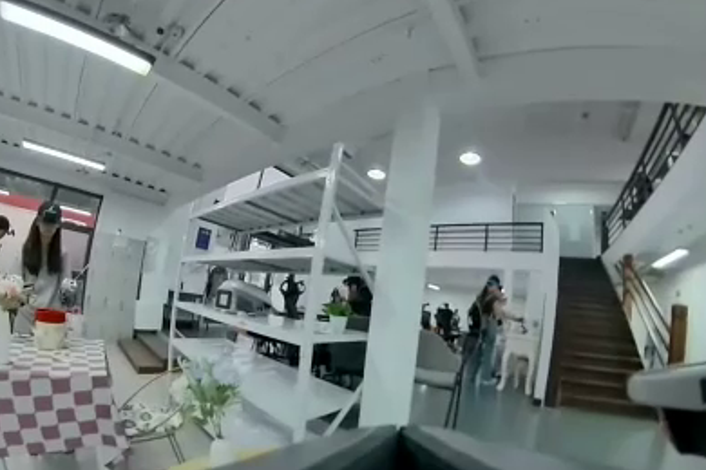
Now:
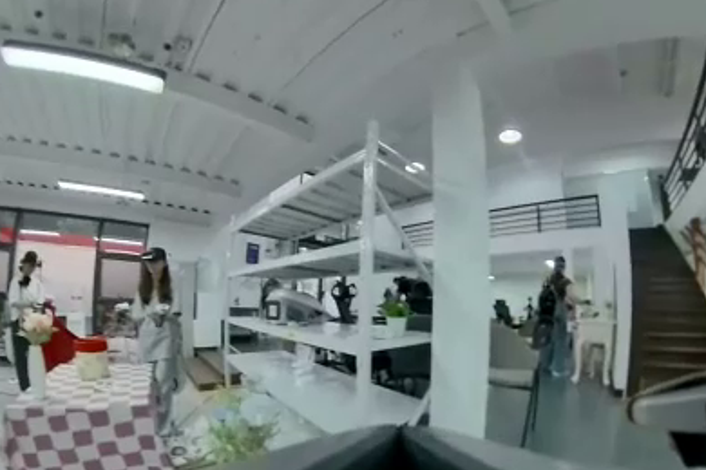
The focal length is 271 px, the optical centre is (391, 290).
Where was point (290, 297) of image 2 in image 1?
[241, 288]
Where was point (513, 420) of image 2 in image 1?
[435, 417]
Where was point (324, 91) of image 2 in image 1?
[300, 97]
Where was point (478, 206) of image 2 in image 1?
[422, 227]
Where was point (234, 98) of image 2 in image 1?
[213, 89]
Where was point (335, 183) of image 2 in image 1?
[298, 190]
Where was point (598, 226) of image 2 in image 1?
[539, 251]
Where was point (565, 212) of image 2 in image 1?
[512, 235]
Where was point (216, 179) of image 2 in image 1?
[178, 161]
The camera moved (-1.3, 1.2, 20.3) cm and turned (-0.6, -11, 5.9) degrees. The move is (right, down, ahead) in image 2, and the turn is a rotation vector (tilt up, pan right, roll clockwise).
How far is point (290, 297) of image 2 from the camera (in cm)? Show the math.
Match in image 1: (241, 288)
Lens distortion: too large to triangulate
Estimated depth ~ 182.7 cm
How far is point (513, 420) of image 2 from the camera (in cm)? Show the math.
Match in image 1: (435, 417)
Lens distortion: too large to triangulate
Estimated depth ~ 192.0 cm
